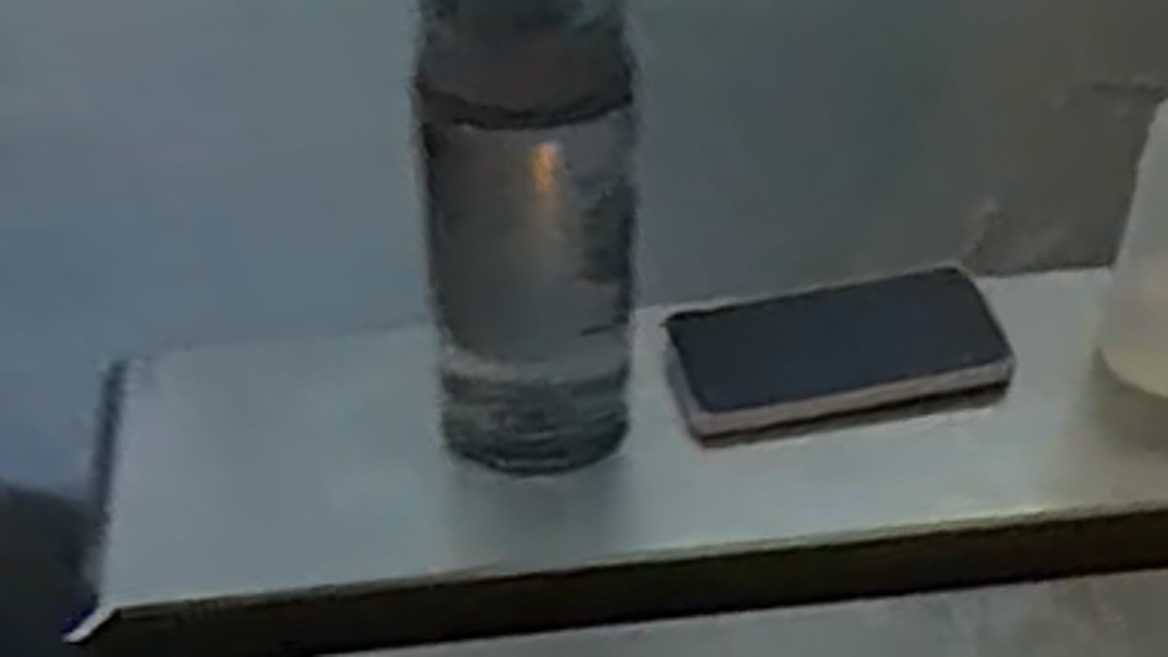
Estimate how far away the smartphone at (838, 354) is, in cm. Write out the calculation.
Edge pixels: (667, 381), (1001, 326)
Actual size across the line of sight ~ 16.2 cm
Size in pixels = sqrt((1001 - 667)**2 + (381 - 326)**2) = 338 px
Focal length ~ 1750 px
Depth = focal length * actual size / size in pixels = 1750 * 16.2 / 338 = 83.9 cm
